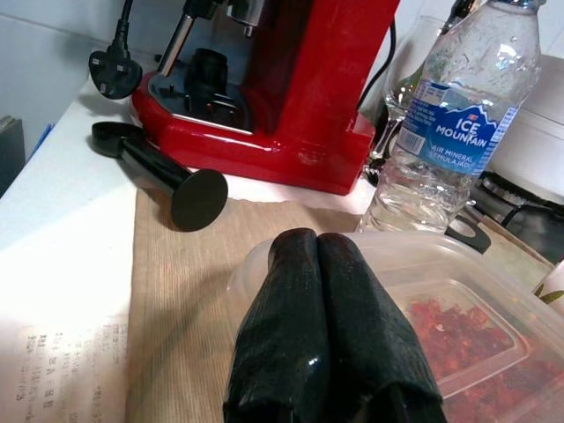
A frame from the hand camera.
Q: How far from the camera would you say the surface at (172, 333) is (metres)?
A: Approximately 0.178 m
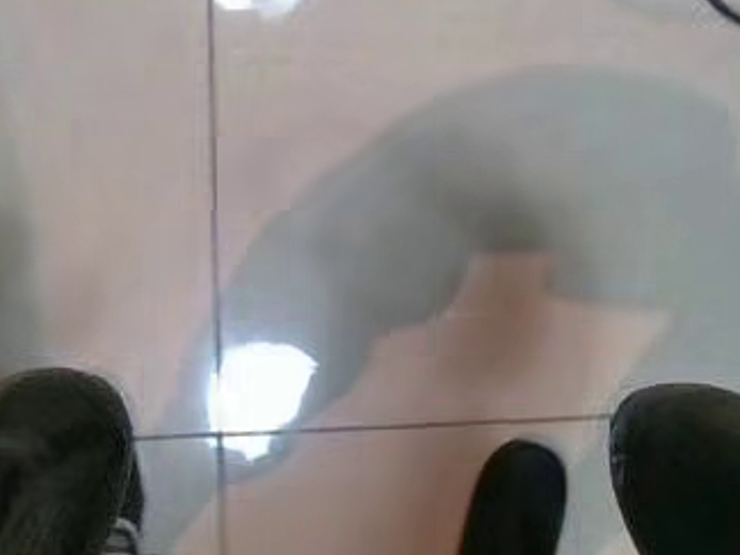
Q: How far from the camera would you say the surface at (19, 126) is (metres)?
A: Approximately 0.601 m
